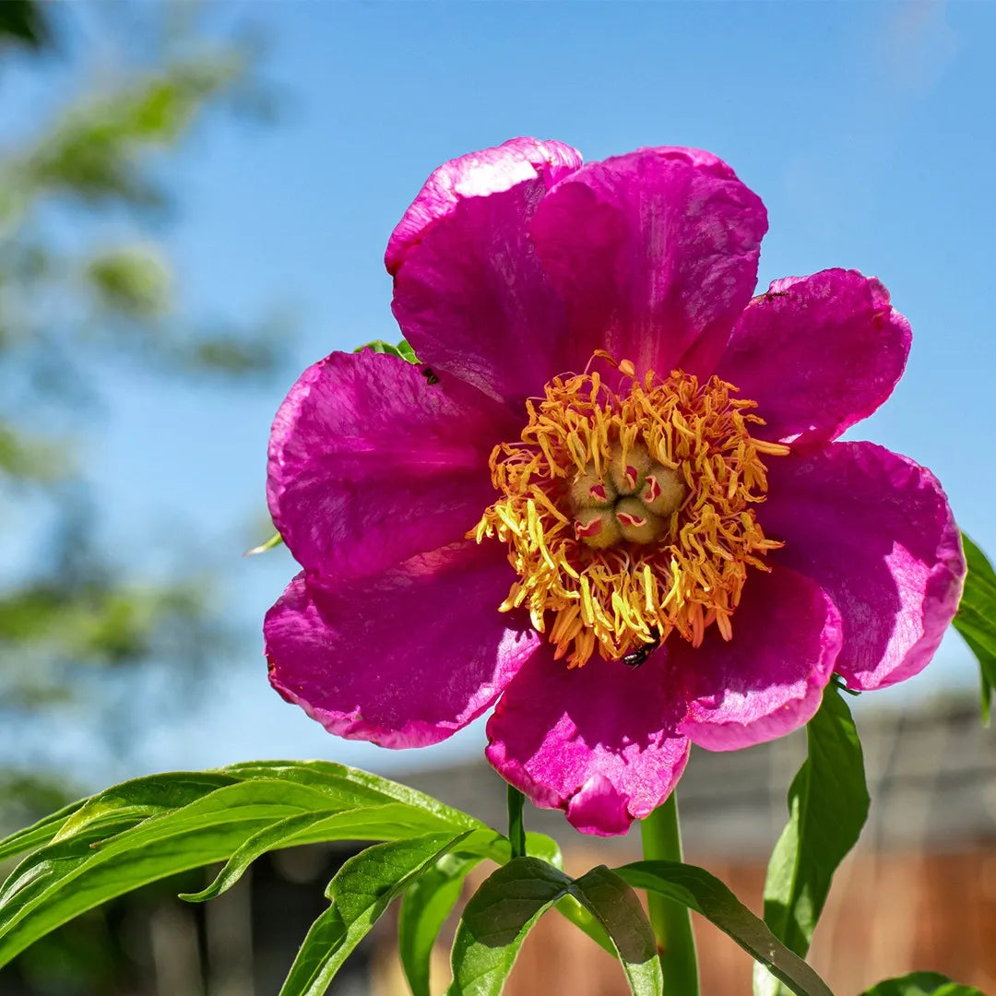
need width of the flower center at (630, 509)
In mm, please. Somewhere near 45 mm.
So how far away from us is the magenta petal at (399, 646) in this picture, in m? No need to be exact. It's roughly 0.30 m from the lens.
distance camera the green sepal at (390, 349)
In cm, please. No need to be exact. Around 30 cm.
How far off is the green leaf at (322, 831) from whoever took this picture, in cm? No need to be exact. Roughly 28 cm from the viewpoint.
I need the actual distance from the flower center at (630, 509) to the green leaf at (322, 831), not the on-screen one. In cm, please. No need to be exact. Around 7 cm, point to point.
